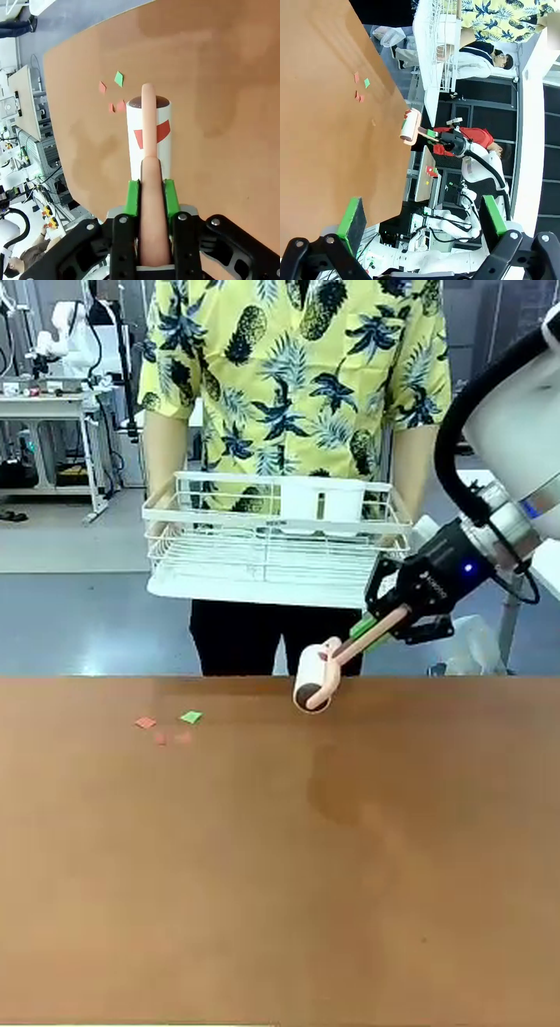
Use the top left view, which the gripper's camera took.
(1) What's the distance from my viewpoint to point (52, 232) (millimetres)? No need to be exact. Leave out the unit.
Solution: 1875
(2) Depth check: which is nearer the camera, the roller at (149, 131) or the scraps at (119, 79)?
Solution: roller
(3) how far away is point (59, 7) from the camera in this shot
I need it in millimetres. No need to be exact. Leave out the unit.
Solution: 2245
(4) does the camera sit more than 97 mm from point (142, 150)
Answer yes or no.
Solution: Yes.
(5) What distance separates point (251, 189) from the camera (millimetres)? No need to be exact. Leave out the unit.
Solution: 268
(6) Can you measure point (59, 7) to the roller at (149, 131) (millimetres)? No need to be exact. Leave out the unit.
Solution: 2907
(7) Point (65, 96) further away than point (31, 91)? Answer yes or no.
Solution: No.
